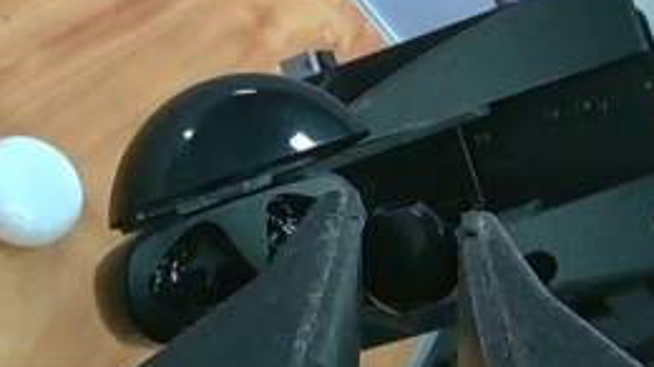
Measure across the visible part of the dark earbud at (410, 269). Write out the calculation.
Real size ≈ 1.6 cm
Opposite edges: (410, 207), (410, 312)
Size in the image = 312 − 207 = 105 px
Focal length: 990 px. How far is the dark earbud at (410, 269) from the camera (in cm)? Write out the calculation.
Distance from the camera = focal length × real size / size in the image = 990 × 1.6 / 105 = 15.1 cm
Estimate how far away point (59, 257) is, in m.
0.431
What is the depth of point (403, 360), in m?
0.562
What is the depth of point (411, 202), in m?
0.243
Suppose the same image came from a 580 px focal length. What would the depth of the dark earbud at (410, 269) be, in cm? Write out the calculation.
Distance from the camera = focal length × real size / size in the image = 580 × 1.6 / 105 = 8.8 cm
